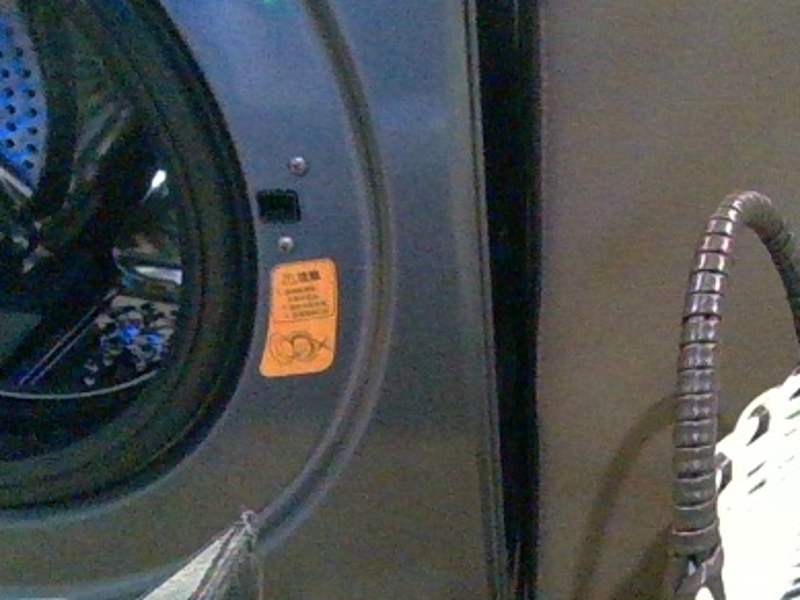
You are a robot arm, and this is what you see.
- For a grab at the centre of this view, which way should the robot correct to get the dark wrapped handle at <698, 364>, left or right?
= right
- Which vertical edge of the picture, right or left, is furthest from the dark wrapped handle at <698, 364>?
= left
